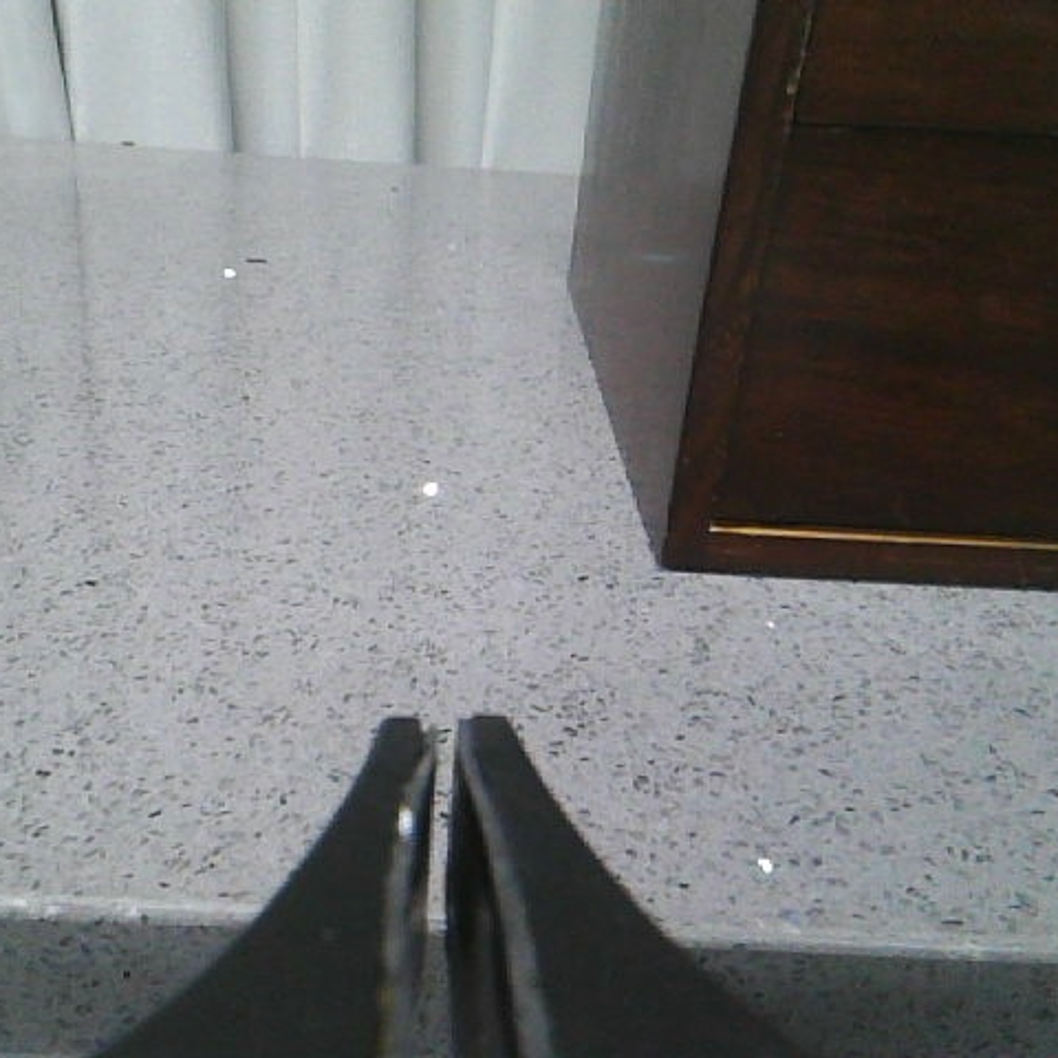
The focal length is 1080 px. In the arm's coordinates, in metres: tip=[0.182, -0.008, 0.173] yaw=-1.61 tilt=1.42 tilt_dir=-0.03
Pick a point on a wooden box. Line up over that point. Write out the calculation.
Wooden box: pixel (889, 285)
Where the gripper would land: below the image
Gap right in the image ≈ 0.107 m
Gap up in the image ≈ 0.163 m
Image right, in the arm's axes = (cos(yaw), sin(yaw)) = (cos(-1.61), sin(-1.61)) = (-0.039, -0.999)
Image up, in the arm's axes = (-sin(yaw), cos(yaw)) = (0.999, -0.039)
Move = gap right × image right + gap up × image up = 0.107 × (-0.039, -0.999) + 0.163 × (0.999, -0.039) = (0.159, -0.113) m
New position = tip + move = (0.182, -0.008) + (0.159, -0.113) = (0.341, -0.121) m
Length of the move = √(0.159² + (-0.113)²) = 0.195 m
Lined up before the move (within 0.02 m)? 0.195 ≥ 0.02, so no
